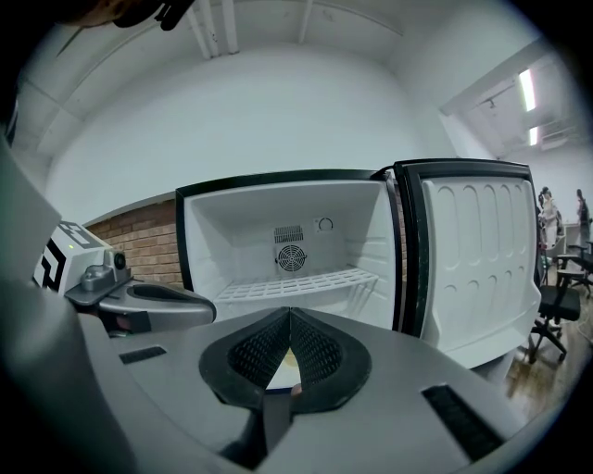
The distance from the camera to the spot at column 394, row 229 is 24.2cm.
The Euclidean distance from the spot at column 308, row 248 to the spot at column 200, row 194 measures 32.5cm.
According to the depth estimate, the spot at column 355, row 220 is 35.9cm from the camera.
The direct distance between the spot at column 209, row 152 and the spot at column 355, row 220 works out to 75.5cm.
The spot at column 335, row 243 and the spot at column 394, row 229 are 21.7cm apart.
